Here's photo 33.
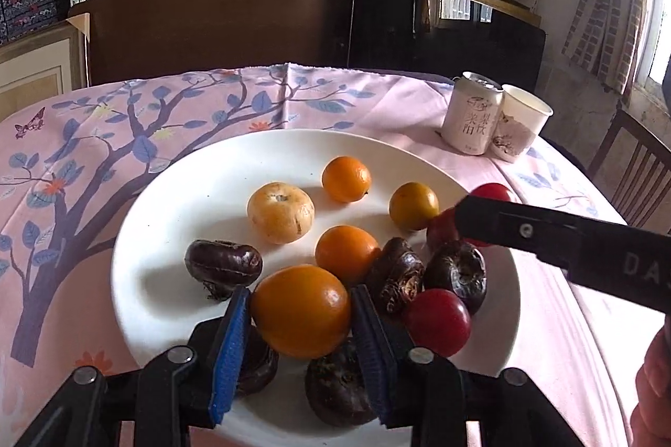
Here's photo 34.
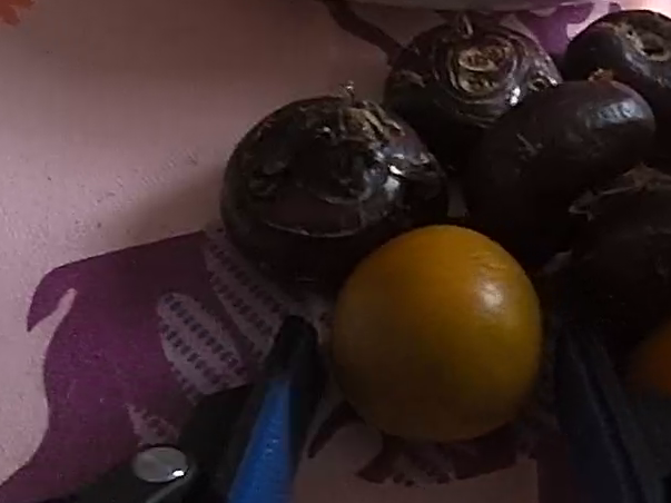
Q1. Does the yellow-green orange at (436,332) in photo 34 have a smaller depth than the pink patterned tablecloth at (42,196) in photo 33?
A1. yes

